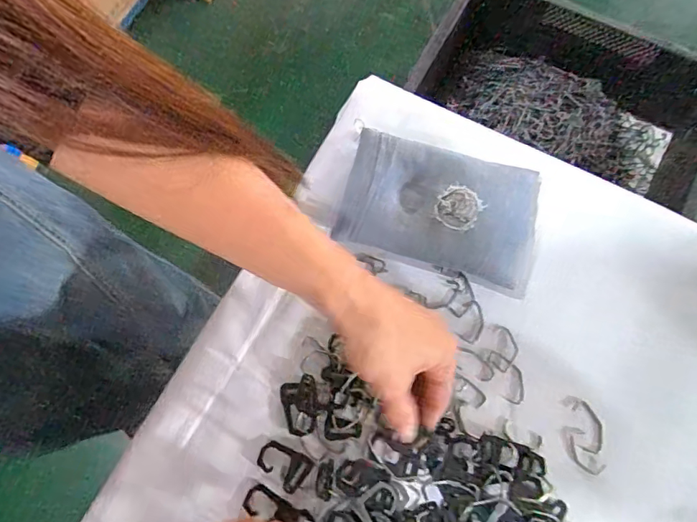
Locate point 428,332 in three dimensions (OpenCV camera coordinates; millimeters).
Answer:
(48, 43, 293)

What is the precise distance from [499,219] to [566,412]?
0.168m

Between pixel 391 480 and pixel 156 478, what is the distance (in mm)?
186

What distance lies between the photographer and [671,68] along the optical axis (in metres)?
0.603

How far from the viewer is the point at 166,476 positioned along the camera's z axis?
1.279 ft

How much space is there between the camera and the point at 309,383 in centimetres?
40.9

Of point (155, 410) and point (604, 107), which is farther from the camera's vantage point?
point (604, 107)

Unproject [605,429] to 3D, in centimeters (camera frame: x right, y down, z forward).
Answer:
(21.0, 13.7, 39.9)

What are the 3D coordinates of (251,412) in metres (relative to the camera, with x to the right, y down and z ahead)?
(-0.080, 0.126, 0.406)

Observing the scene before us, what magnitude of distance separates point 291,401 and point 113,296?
0.865ft

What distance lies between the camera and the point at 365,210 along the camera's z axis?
0.431 metres

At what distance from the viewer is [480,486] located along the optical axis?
0.380m

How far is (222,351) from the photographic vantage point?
1.367 feet

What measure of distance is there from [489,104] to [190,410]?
0.494 m

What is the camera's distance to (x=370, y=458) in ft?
1.286

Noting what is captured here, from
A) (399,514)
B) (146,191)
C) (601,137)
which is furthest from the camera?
(601,137)

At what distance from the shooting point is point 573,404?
1.328 feet

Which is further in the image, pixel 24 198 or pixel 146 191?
pixel 24 198

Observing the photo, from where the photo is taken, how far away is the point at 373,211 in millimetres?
430

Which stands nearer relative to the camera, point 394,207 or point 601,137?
point 394,207

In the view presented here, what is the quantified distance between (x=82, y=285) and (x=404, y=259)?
329 mm

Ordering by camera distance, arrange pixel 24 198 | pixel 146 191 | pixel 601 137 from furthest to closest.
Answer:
pixel 601 137, pixel 24 198, pixel 146 191

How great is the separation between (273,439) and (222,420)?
45 millimetres
